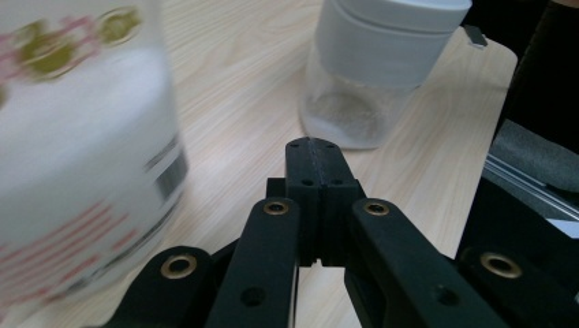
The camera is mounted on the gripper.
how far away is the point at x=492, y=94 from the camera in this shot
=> 0.325 meters
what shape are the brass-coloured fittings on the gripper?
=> they're round, like little rings.
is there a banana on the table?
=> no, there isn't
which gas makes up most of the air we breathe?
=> nitrogen
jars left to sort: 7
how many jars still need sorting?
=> 7 jars
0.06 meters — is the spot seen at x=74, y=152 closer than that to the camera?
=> no
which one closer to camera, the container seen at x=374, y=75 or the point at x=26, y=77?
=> the point at x=26, y=77
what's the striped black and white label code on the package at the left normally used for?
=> it's scanned to identify the product, like at a checkout.
